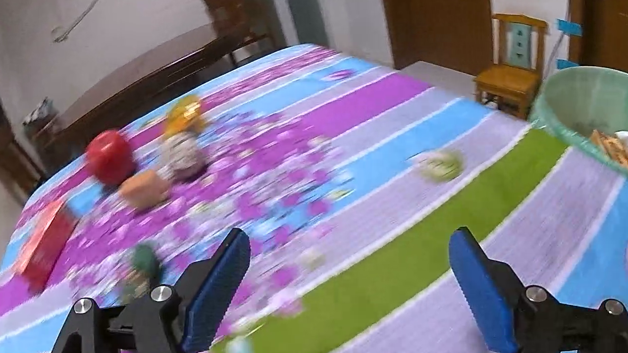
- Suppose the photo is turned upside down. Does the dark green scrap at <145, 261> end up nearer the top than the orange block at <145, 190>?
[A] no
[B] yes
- B
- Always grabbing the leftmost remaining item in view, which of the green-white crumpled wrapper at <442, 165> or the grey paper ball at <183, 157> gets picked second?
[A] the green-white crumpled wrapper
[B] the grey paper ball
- A
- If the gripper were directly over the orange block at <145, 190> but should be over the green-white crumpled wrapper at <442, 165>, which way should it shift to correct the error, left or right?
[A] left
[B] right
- B
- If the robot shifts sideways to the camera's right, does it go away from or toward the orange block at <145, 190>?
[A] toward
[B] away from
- B
